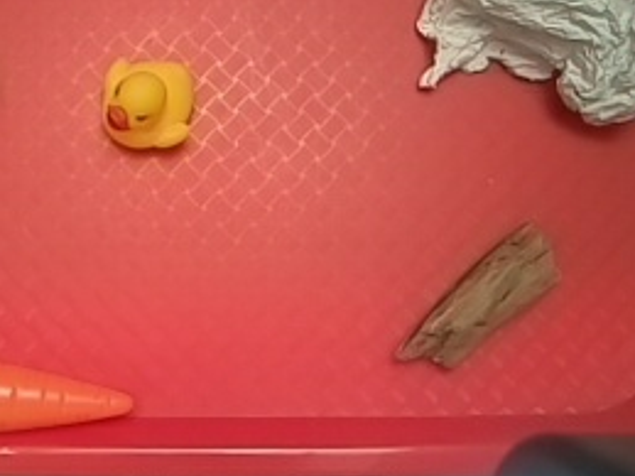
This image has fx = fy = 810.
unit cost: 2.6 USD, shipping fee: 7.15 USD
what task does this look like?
Probably picking or sorting objects from a tray
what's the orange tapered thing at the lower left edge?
It looks like a carrot, possibly a toy one, partly cut off by the frame.
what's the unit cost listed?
The unit cost is 2.6 USD.
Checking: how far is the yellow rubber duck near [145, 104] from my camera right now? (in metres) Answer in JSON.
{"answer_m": 0.272}
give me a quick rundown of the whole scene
A red surface with a faint woven pattern, probably a tray or bin, holds a few scattered items. There's a yellow rubber duck at upper left, crumpled white paper or tissue at upper right, a piece of brown wood at right and the tip of an orange carrot at lower left. A dark blurry shape, likely part of the gripper, pokes in at the bottom right.
